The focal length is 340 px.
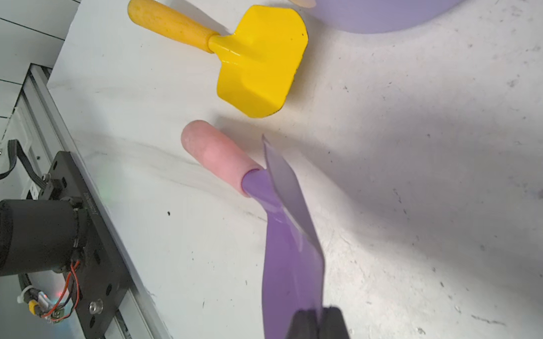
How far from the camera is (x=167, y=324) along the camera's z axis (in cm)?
28.5

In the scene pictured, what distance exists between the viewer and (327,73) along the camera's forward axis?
20.9 cm

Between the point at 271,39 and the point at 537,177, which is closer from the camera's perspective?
the point at 537,177

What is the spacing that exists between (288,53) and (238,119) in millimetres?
66

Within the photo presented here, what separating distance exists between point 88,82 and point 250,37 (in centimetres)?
26.7

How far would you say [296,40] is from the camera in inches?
8.22

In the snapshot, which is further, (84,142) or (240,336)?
(84,142)

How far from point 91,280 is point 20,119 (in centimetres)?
31.6

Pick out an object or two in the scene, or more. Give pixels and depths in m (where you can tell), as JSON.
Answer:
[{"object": "yellow scoop", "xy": [260, 64], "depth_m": 0.239}, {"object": "purple scoop", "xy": [293, 250]}, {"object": "tabletop", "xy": [525, 199], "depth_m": 0.137}]

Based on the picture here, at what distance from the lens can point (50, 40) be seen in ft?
1.77

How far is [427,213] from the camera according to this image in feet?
0.54

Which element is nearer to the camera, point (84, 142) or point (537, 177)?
point (537, 177)

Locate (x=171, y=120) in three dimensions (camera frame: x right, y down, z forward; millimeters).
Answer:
(-87, -42, 311)

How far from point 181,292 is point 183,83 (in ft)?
0.53

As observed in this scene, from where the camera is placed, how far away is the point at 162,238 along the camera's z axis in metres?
0.30

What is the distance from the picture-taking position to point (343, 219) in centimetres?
19.3

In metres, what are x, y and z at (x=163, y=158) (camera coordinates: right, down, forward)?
(-0.092, -0.011, 0.311)

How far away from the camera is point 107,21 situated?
0.41m
